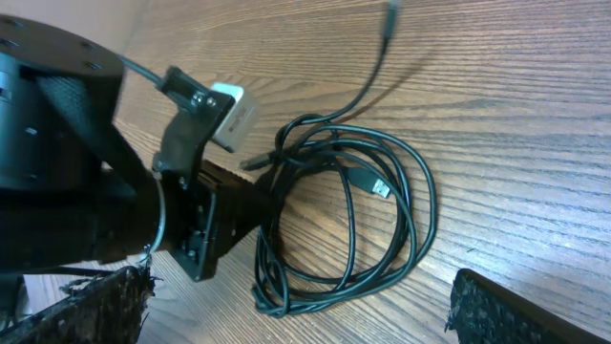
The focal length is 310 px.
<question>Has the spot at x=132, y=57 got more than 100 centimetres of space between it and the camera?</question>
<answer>No.</answer>
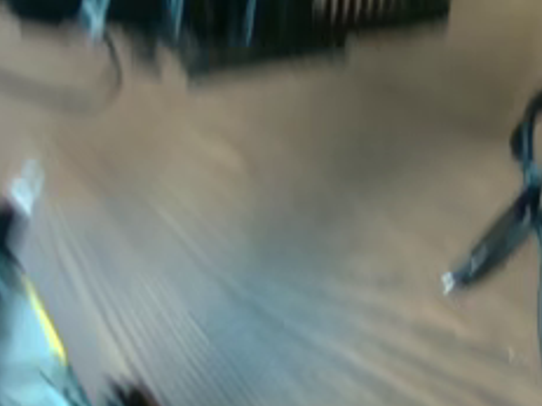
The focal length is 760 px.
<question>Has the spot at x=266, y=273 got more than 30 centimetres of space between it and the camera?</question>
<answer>Yes.</answer>
